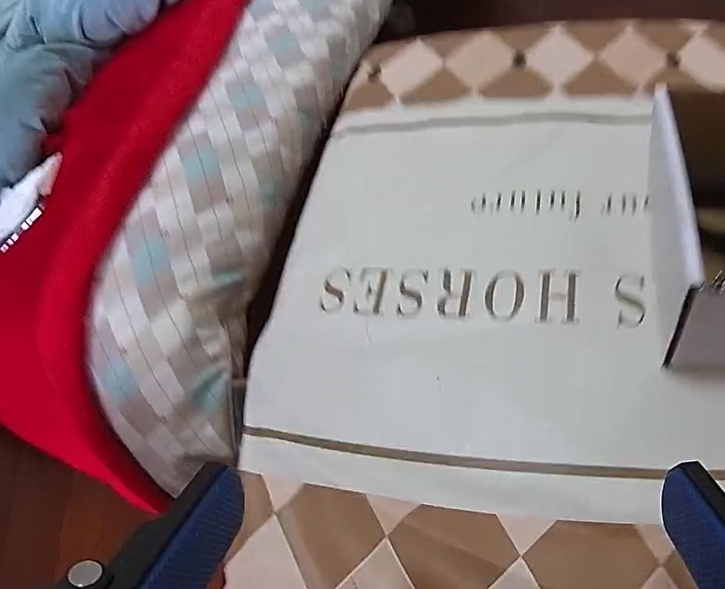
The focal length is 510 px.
Give the depth of the spot at pixel (671, 340) relative to the camera. No need to be exact.
Approximately 18 centimetres.
Estimate depth: the spot at pixel (703, 10). No need to be exact.
Approximately 98 centimetres.
Find the depth of the spot at pixel (115, 346). No need to be exact.
Approximately 32 centimetres.
